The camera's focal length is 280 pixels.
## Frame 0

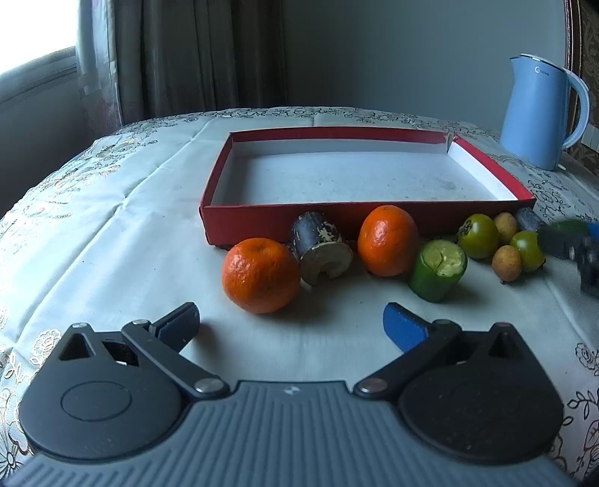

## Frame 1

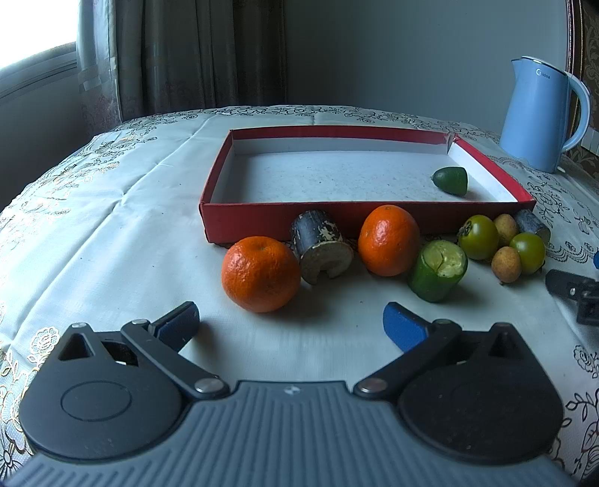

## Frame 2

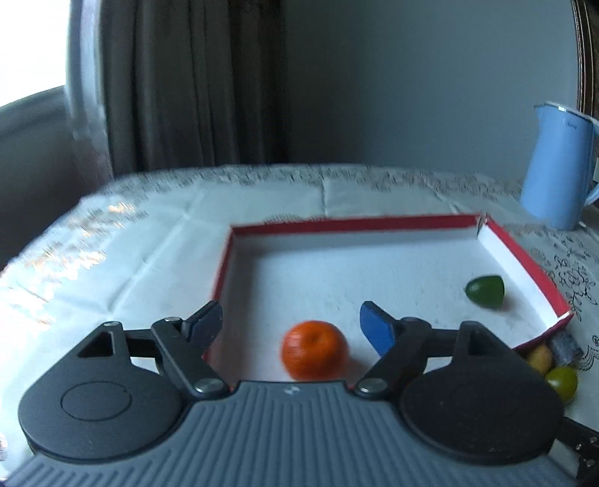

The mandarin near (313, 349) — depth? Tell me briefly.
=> Approximately 156 mm.
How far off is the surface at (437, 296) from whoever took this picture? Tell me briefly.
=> Around 235 mm.
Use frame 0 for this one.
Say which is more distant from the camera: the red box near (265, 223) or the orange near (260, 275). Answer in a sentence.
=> The red box is farther.
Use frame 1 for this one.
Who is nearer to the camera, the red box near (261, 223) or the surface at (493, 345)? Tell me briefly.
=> Looks like the surface at (493, 345).
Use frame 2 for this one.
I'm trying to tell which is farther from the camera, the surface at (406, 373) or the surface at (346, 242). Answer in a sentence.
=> The surface at (346, 242) is the farther one.
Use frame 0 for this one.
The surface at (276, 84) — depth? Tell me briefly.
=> Roughly 1186 mm from the viewpoint.
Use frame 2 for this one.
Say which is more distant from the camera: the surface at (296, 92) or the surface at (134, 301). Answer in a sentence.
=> My answer is the surface at (296, 92).
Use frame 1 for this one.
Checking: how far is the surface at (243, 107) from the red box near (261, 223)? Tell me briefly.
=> 479 mm or so.
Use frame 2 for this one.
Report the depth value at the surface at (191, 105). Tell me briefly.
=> Approximately 719 mm.
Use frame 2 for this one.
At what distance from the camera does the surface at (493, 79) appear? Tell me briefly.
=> Maybe 713 mm.
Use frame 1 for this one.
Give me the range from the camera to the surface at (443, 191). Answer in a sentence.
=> The camera is 272 mm from the surface at (443, 191).
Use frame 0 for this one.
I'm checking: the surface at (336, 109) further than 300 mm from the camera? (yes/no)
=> Yes.
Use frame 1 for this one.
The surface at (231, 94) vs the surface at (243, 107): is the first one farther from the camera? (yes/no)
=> Yes.
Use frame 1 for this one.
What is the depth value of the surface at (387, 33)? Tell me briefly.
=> 871 mm from the camera.
